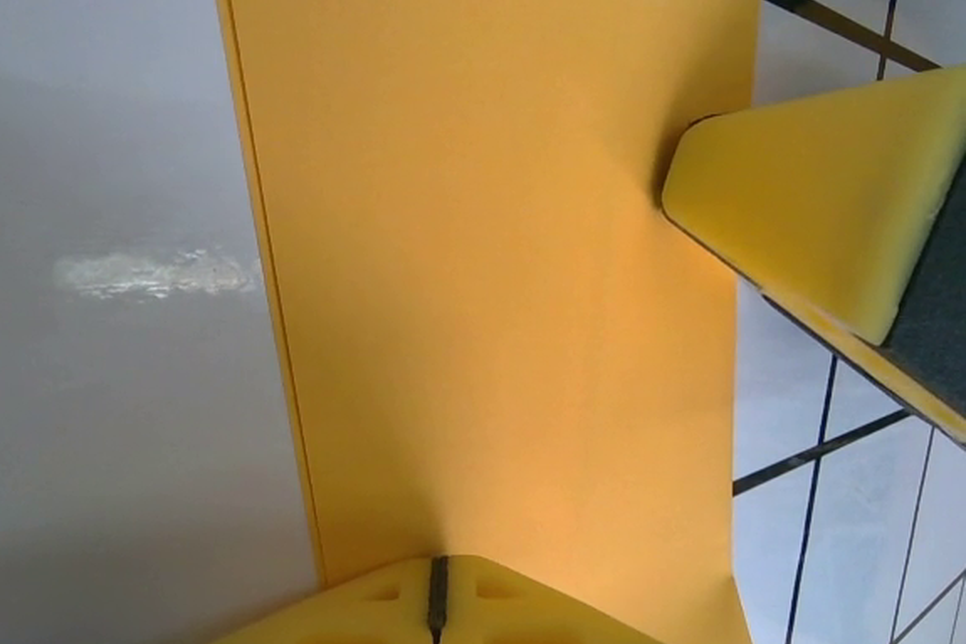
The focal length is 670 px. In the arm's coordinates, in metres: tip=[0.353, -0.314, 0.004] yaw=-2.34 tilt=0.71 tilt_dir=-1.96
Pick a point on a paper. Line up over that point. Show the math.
Paper: at (504, 335)
Going straight down, the gripper lands at: (428, 584)
Offset right in the image ≈ 0.014 m
Offset up in the image ≈ 0.034 m
Image right, in the arm's axes = (cos(yaw), sin(yaw)) = (cos(-2.34), sin(-2.34)) = (-0.696, -0.718)
Image up, in the arm's axes = (-sin(yaw), cos(yaw)) = (0.718, -0.696)
Move = offset right × image right + offset up × image up = 0.014 × (-0.696, -0.718) + 0.034 × (0.718, -0.696) = (0.015, -0.034) m
Target = tip + move = (0.353, -0.314) + (0.015, -0.034) = (0.368, -0.348) m
Distance to move = √(0.015² + (-0.034)²) = 0.037 m
Lined up before the move (within 0.02 m)? 0.037 ≥ 0.02, so no
